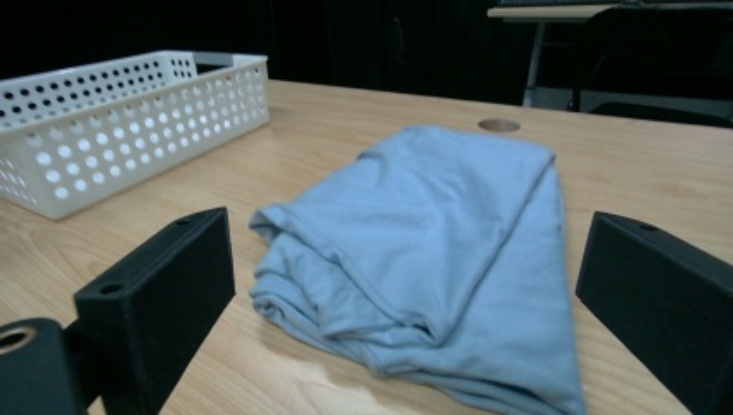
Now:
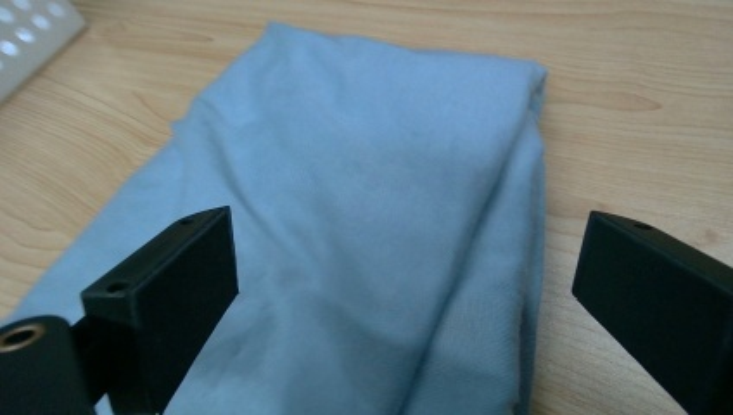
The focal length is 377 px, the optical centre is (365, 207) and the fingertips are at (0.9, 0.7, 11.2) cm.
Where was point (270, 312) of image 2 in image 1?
[432, 214]
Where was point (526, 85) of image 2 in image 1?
[547, 153]
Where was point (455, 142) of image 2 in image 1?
[514, 167]
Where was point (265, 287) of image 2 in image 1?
[429, 205]
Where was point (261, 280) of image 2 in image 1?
[428, 202]
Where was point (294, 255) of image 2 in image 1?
[447, 193]
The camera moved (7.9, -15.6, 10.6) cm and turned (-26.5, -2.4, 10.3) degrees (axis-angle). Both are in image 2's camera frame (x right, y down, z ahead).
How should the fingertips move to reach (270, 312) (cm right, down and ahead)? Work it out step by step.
Same point in image 1: (432, 214)
Lens distortion: small
Without the rotation = (432, 214) rotated by (26.5, 2.4, -10.3) degrees = (440, 12)
Disparity in y = 12 - 312 = -300 px
Pixels from centre = 12 - 207 = -195 px
Depth = (focal length × move down - pixels from centre × move ahead) / disparity = (377 × (-15.6) - (-195) × 10.6) / (-300) = (-5881.2 - (-2067)) / (-300) = -3814.2 / (-300) = 12.7 cm
Right of the camera = (x - centre x) × depth / focal length = (270 - 365) × 12.7 / 377 = -3.2 cm
Down from the camera = (y - centre y) × depth / focal length = (312 - 207) × 12.7 / 377 = 3.5 cm
Offset = (right, down, depth) - fingertips = (-3.2, 3.5, 12.7) - (0.9, 0.7, 11.2) = (-4.1, 2.8, 1.5) cm
Would closing now pinch that exact spot? no
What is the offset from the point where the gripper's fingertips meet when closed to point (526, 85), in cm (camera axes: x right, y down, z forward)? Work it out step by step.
Same point in image 1: (547, 153)
Lens distortion: small
Without the rotation = (547, 153) rotated by (26.5, 2.4, -10.3) degrees = (578, -103)
Disparity in y = -103 - 85 = -188 px
Pixels from centre = -103 - 207 = -310 px
Depth = (focal length × move down - pixels from centre × move ahead) / disparity = (377 × (-15.6) - (-310) × 10.6) / (-188) = (-5881.2 - (-3286)) / (-188) = -2595.2 / (-188) = 13.8 cm
Right of the camera = (x - centre x) × depth / focal length = (526 - 365) × 13.8 / 377 = 5.9 cm
Down from the camera = (y - centre y) × depth / focal length = (85 - 207) × 13.8 / 377 = -4.5 cm
Offset = (right, down, depth) - fingertips = (5.9, -4.5, 13.8) - (0.9, 0.7, 11.2) = (5.0, -5.2, 2.6) cm
Would closing now pinch that exact spot? no
